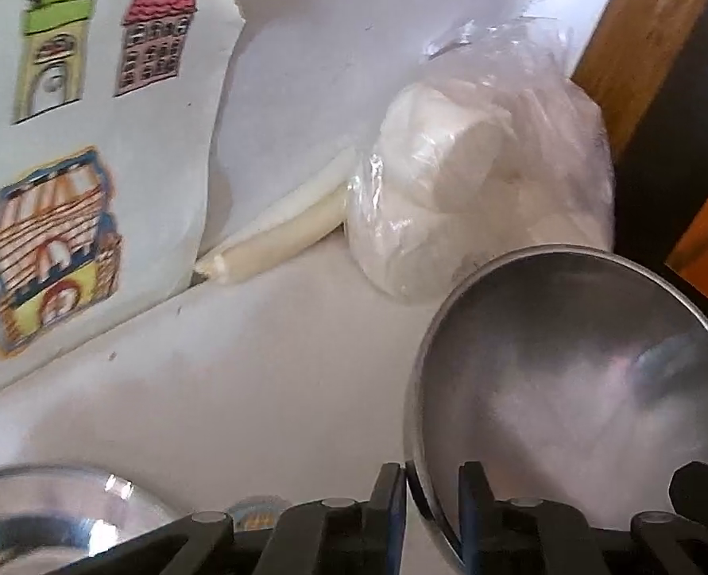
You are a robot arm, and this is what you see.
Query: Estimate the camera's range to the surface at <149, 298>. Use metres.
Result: Looks like 0.345 m.
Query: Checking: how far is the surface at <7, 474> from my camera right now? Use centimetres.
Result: Roughly 21.8 cm from the viewpoint.
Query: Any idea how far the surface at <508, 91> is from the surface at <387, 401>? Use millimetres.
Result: ~199 mm
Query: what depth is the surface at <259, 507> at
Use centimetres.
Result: Estimated at 27.5 cm.
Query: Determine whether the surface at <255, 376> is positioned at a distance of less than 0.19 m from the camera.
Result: nope
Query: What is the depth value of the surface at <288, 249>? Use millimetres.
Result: Roughly 394 mm.
